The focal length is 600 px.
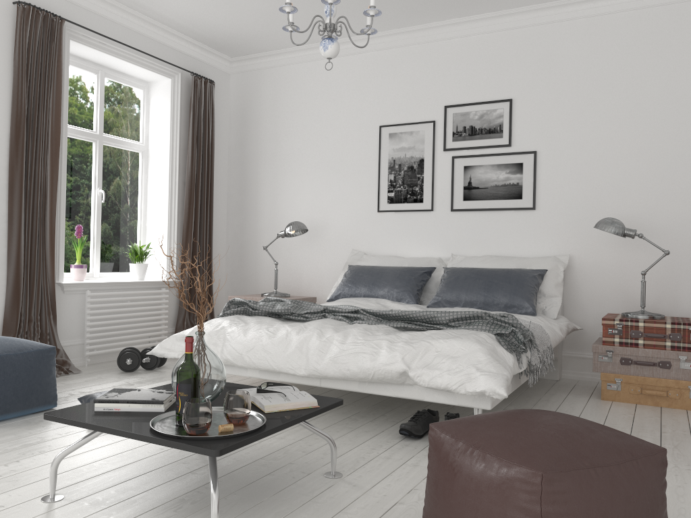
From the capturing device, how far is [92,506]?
2126mm

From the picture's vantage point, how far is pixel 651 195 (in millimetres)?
4547

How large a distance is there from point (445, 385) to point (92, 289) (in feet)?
10.9

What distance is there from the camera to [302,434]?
10.1 ft

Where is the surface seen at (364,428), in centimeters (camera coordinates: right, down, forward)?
(10, 91, 320)

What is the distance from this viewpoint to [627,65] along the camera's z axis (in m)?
4.64

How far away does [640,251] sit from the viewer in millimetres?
4575

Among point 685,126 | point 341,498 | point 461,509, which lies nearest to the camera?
point 461,509

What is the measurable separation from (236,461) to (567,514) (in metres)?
1.54

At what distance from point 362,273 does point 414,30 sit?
227 centimetres

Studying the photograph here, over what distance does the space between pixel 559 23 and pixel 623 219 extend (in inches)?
66.1

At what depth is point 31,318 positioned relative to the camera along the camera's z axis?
4.39 m

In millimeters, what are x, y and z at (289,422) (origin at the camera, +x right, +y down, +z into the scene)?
(-201, 583, 2134)

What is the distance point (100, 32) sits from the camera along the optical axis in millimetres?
4979

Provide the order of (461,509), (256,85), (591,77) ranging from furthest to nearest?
(256,85) → (591,77) → (461,509)

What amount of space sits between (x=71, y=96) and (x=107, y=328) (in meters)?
2.02

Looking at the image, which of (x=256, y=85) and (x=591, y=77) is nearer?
(x=591, y=77)

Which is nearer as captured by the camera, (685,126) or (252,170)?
(685,126)

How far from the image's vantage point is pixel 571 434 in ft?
5.66

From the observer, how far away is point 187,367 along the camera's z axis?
205 cm

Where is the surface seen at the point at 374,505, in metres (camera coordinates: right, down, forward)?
(0.11, 0.90, 2.19)

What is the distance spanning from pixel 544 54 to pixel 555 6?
0.38 m

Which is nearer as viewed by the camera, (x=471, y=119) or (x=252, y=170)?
(x=471, y=119)
